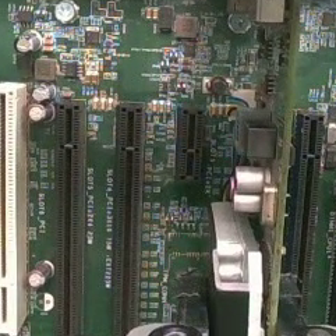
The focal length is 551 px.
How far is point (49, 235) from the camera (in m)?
0.197
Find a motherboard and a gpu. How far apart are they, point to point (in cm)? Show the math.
Motherboard: pixel (113, 47), depth ~ 18.9 cm
Gpu: pixel (237, 299), depth ~ 12.2 cm
Difference across the image ~ 7.6 cm
Depth difference = 18.9 - 12.2 = 6.7 cm
Distance = sqrt(difference across the image**2 + depth difference**2) = sqrt(7.6**2 + 6.7**2) = 10.1 cm
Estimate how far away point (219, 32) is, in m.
0.190
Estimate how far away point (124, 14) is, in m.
0.188
